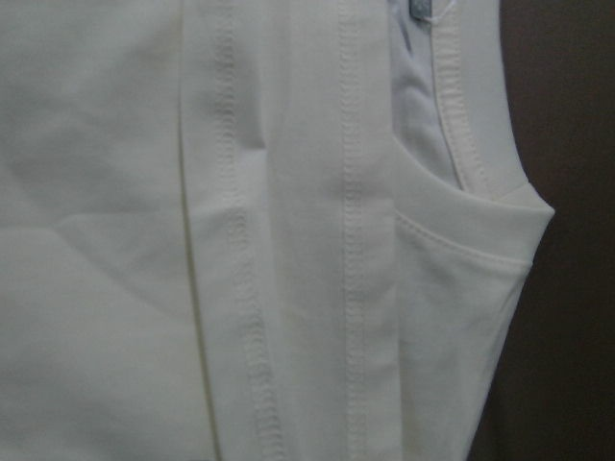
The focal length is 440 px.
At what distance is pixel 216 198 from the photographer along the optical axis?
166mm

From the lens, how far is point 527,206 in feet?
0.569

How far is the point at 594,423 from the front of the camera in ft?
0.566

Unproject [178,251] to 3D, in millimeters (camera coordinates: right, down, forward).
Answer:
(-48, 8, 164)

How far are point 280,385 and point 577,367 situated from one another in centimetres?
11.6

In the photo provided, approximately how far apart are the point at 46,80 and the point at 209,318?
0.106 metres

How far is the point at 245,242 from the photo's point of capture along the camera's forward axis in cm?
16.6

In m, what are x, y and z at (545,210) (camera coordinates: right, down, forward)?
(0.093, -0.007, 0.174)

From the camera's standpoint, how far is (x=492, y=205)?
172 mm

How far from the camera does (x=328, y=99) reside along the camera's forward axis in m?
0.169

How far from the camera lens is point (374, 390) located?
16.6cm

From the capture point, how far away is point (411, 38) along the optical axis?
0.173 meters

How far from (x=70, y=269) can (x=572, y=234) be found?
0.191 m

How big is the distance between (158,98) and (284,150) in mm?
51

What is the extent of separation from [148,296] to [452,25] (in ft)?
0.511

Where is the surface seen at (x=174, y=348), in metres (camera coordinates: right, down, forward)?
(-0.049, 0.043, 0.161)

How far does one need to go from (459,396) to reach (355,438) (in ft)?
0.140

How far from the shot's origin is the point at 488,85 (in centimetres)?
17.5
